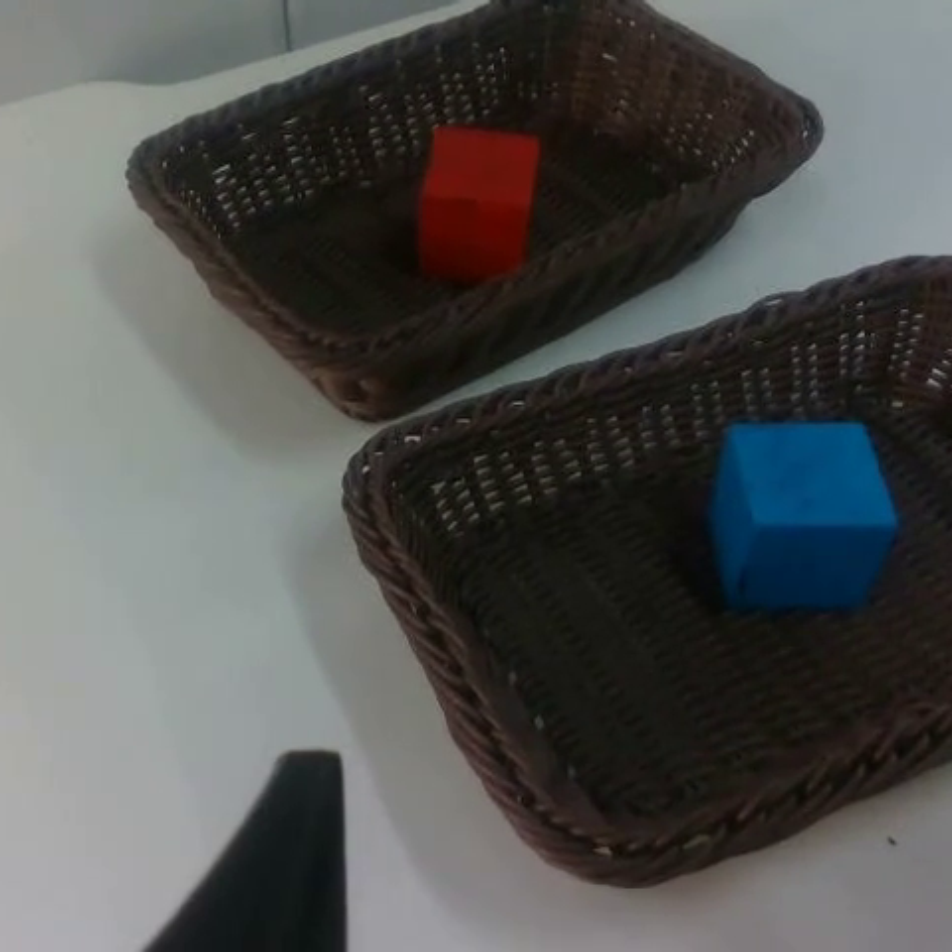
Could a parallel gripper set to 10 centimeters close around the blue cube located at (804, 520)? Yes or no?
Yes
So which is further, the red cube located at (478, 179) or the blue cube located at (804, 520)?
The red cube
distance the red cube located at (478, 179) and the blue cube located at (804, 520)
8.7 inches
